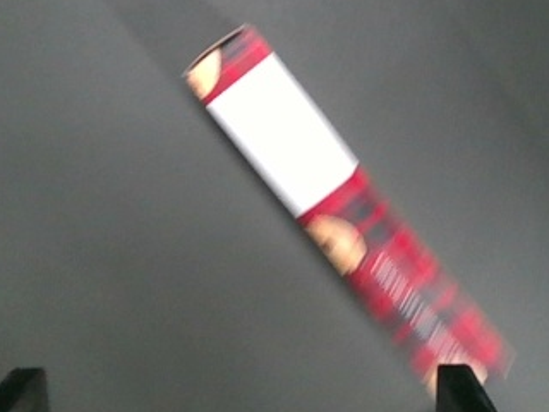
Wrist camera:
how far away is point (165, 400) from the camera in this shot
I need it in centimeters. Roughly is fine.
~44 cm
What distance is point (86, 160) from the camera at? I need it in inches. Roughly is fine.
~16 in
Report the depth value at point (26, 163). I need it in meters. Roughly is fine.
~0.40 m
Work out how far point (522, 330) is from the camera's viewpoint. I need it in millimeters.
~450 mm
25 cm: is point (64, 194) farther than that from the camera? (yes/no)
Yes
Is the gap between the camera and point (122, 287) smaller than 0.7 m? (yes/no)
Yes
